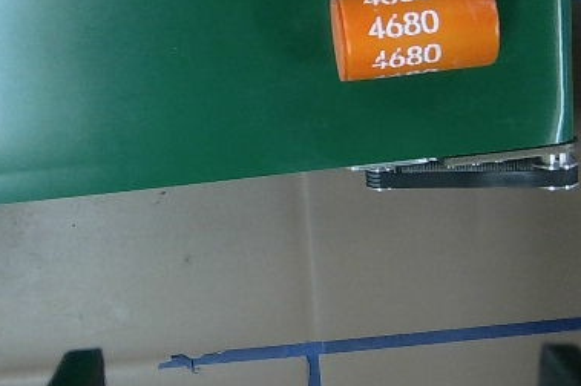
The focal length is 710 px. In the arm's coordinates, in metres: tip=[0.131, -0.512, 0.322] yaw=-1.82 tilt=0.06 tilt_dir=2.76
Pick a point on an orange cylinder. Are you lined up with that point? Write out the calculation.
Orange cylinder: pixel (426, 28)
Spot straight below the gripper: (291, 139)
Offset right in the picture ≈ 0.070 m
Offset up in the picture ≈ 0.065 m
Picture right, in the arm's axes = (cos(yaw), sin(yaw)) = (cos(-1.82), sin(-1.82)) = (-0.247, -0.969)
Picture up, in the arm's axes = (-sin(yaw), cos(yaw)) = (0.969, -0.247)
Move = offset right * picture right + offset up * picture up = 0.070 * (-0.247, -0.969) + 0.065 * (0.969, -0.247) = (0.046, -0.084) m
Goal = tip + move = (0.131, -0.512) + (0.046, -0.084) = (0.177, -0.596) m
Length of the move = sqrt(0.046^2 + (-0.084)^2) = 0.096 m
Lined up (within 0.02 m)? 0.096 >= 0.02, so no
